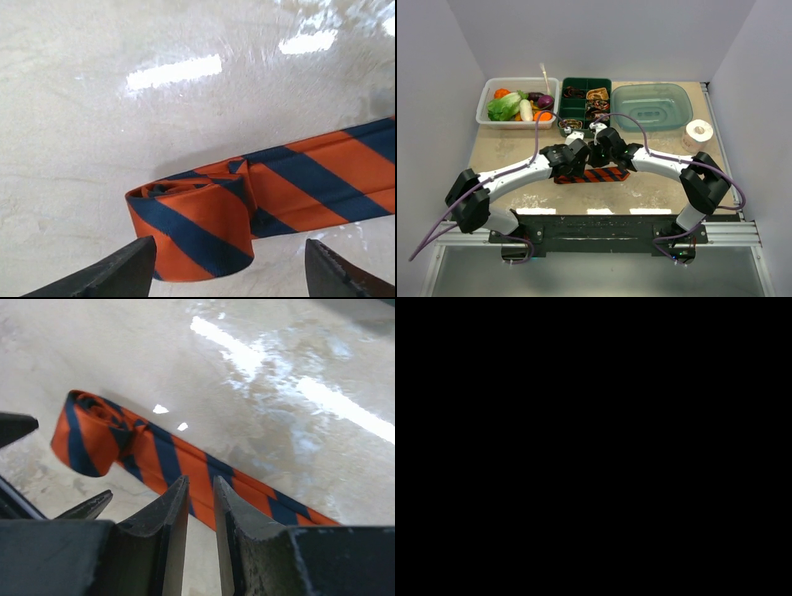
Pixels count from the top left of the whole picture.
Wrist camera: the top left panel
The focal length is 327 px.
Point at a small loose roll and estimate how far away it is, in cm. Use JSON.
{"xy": [195, 224], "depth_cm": 16.7}
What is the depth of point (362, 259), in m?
0.218
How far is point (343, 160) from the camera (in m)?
0.192
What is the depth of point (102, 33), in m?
0.198
